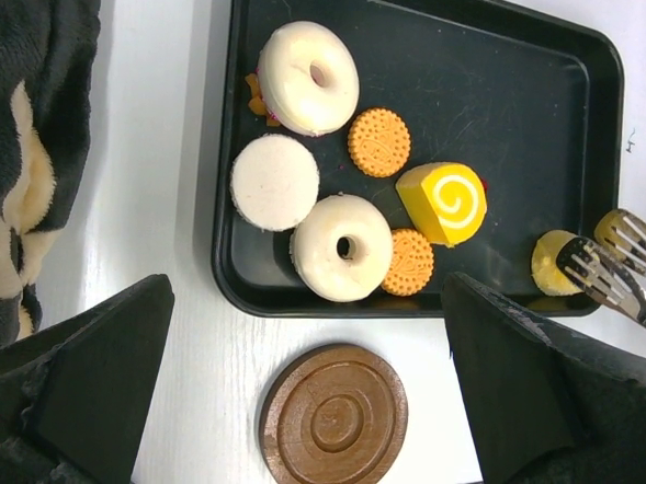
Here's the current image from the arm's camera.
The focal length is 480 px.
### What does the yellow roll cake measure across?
2.2 in

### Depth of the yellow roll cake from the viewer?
12.8 in

